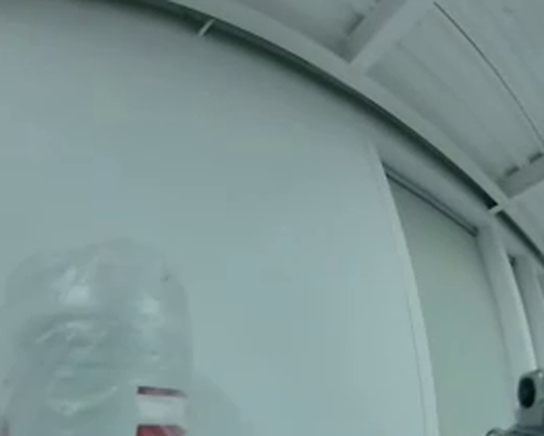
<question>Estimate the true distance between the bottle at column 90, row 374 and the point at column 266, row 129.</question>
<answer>1.098 meters</answer>
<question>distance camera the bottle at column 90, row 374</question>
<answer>0.251 meters</answer>
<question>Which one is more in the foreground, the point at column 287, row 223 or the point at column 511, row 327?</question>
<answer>the point at column 287, row 223</answer>
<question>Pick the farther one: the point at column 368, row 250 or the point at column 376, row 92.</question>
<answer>the point at column 376, row 92</answer>
